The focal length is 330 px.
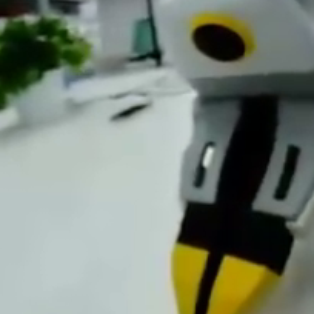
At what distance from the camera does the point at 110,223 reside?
27.0cm

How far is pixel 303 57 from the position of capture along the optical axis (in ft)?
0.396

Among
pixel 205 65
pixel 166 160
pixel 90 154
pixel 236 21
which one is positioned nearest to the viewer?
pixel 236 21

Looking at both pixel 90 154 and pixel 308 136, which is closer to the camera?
pixel 308 136

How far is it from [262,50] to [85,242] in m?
0.194

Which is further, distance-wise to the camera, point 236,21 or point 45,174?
point 45,174

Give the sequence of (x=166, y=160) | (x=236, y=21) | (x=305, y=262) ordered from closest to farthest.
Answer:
(x=236, y=21) → (x=305, y=262) → (x=166, y=160)

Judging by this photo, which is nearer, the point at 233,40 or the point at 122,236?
the point at 233,40

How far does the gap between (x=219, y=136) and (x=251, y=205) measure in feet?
0.130

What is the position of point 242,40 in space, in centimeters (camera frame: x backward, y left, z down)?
(-12.5, -3.4, -4.8)

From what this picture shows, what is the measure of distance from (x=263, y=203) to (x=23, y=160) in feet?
1.510

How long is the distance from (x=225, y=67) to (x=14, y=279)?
20.1 cm

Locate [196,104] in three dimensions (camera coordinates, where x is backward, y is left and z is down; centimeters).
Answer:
(-18.3, -2.2, -3.0)

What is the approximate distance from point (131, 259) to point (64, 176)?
0.214 meters

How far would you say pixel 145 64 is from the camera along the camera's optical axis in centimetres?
208.3

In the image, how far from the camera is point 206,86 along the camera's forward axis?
6.48 inches

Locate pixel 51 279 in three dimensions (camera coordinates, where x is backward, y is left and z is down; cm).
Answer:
(-20.9, 7.5, 8.3)

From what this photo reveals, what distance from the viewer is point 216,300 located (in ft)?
0.419

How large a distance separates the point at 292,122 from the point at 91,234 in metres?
0.183

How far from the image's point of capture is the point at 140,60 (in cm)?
208.6

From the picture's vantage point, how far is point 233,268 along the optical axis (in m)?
0.129

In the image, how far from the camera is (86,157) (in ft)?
1.496

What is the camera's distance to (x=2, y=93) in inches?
28.86
